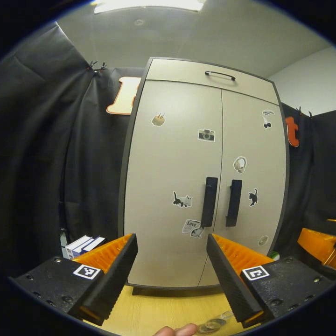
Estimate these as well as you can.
1. Range to the point at x=100, y=162? Report lengths in centimeters. Reply in plain English.
The point at x=100, y=162 has a depth from the camera of 71.4 centimeters.
2. how far away is the point at x=170, y=201 from the camera in this shot
Report lengths in centimeters. Reply in plain English.
The distance between the lens and the point at x=170, y=201 is 37.3 centimeters.
3. What distance is the cabinet @ x=202, y=177 from the camera at? Report lengths in centimeters. Reply in plain English.
Seen from the camera, the cabinet @ x=202, y=177 lies at a depth of 38.1 centimeters.
4. camera-to-point at x=59, y=247 minus camera-to-point at x=209, y=174? Report lengths in centimeters. Reply in plain English.
Behind the point at x=209, y=174, at a greater camera distance, sits the point at x=59, y=247, by 14.9 centimeters.
5. depth from camera for the point at x=236, y=215
Report lengths in centimeters. Reply in plain English.
From where the picture was taken, the point at x=236, y=215 is about 34.7 centimeters away.
6. Checking: how far is the point at x=90, y=93 from my camera right now? Report lengths in centimeters. Reply in plain English.
The point at x=90, y=93 has a depth from the camera of 72.1 centimeters.
7. Is the point at x=104, y=181 less than 100 centimeters out from the lens?
Yes
